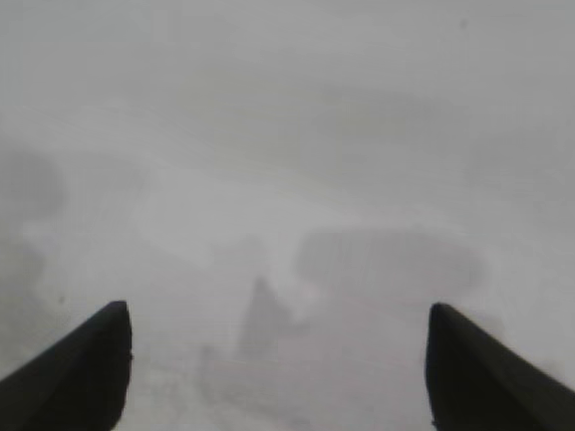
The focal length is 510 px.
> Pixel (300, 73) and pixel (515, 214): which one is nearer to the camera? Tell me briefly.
Measured from the camera, the closer of pixel (300, 73) and pixel (515, 214) is pixel (515, 214).
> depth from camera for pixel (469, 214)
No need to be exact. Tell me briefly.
From where the picture was taken, pixel (469, 214) is about 11 in away.
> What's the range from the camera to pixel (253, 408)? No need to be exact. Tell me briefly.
Pixel (253, 408) is at a depth of 11 in.
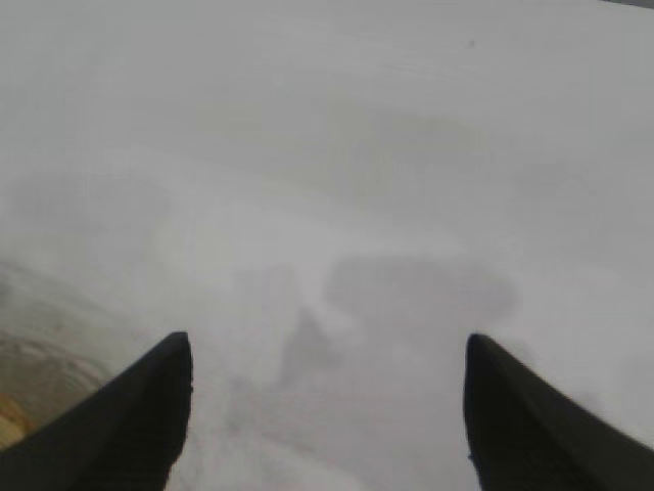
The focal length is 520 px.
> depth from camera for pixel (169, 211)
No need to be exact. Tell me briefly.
From where the picture was taken, pixel (169, 211) is about 12 in away.
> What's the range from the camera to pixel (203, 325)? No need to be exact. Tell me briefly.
Pixel (203, 325) is at a depth of 12 in.
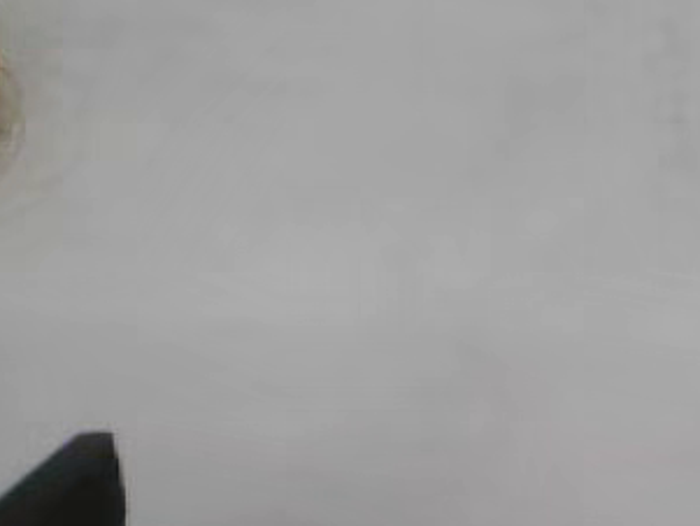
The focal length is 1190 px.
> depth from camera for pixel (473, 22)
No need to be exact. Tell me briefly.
From where the picture was taken, pixel (473, 22) is about 20 in away.
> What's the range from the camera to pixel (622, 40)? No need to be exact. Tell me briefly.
Pixel (622, 40) is at a depth of 20 in.
